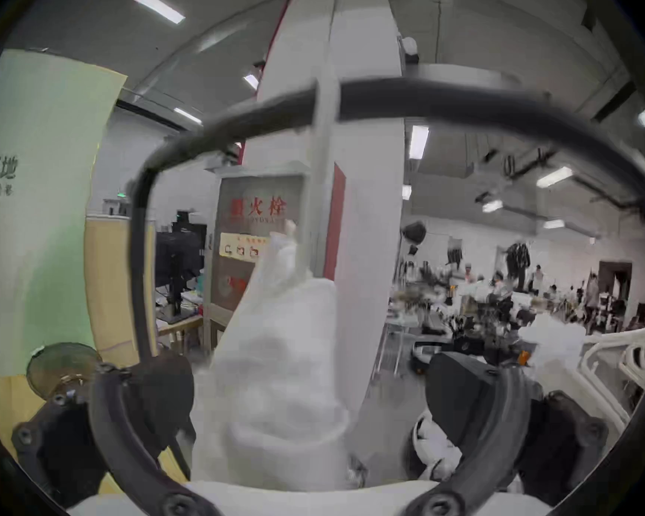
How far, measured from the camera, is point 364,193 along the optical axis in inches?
38.36

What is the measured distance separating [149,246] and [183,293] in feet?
1.907

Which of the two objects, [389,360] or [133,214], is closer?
[133,214]

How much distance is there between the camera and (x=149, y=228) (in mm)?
856

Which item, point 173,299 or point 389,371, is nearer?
point 173,299

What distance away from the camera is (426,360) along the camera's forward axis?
198.2 cm

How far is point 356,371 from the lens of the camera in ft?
3.461

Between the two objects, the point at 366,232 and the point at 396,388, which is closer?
the point at 366,232

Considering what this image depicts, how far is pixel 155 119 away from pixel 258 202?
16.052 ft

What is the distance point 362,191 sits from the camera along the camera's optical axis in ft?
3.201

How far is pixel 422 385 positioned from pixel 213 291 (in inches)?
81.51

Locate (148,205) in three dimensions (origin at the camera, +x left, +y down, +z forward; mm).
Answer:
(192, -59, 175)

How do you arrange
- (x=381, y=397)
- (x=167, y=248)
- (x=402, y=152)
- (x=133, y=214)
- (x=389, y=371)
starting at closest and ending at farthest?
(x=133, y=214) < (x=402, y=152) < (x=167, y=248) < (x=381, y=397) < (x=389, y=371)

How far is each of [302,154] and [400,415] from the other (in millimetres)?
1951

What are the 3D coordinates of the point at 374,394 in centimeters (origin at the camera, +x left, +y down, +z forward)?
(-47.6, 120.3, 157.9)

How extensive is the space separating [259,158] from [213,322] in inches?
37.40

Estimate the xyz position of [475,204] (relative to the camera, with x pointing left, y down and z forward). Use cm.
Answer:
(-380.0, -130.2, 424.3)

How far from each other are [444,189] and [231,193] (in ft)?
16.541

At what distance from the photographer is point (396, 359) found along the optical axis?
7.094 ft

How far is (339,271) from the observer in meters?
1.040

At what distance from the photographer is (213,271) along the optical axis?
1.067 meters

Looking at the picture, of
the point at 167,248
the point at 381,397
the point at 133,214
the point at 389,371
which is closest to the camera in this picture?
the point at 133,214

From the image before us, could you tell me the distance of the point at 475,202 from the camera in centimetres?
423.3
